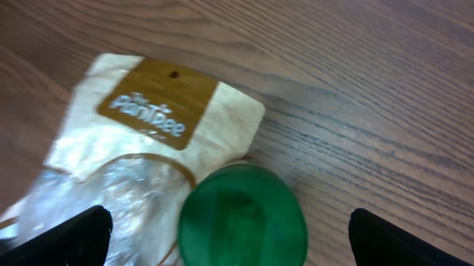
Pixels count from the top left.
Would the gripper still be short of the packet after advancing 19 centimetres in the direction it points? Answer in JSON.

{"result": false}

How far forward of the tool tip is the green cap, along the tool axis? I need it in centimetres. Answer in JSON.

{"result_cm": 1.5}

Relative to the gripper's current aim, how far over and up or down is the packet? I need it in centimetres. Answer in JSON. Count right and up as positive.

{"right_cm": -5.3, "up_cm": 0.6}

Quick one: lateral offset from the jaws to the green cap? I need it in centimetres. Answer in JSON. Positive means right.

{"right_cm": 0.4}

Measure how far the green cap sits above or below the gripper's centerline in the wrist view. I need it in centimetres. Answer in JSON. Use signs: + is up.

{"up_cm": -1.8}

